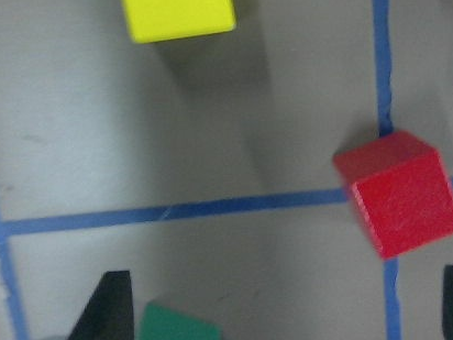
What's the fingertip-to-target distance if the target is the red block?
0.121 m in a straight line.
